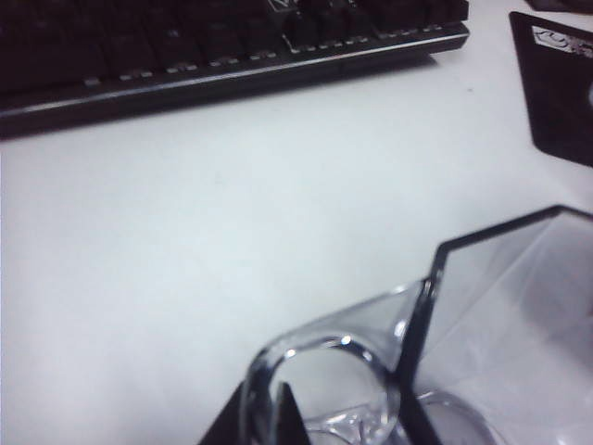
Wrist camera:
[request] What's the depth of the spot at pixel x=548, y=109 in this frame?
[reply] 11.1 in
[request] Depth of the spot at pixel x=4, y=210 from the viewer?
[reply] 6.9 in
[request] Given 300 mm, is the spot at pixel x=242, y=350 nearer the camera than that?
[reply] yes
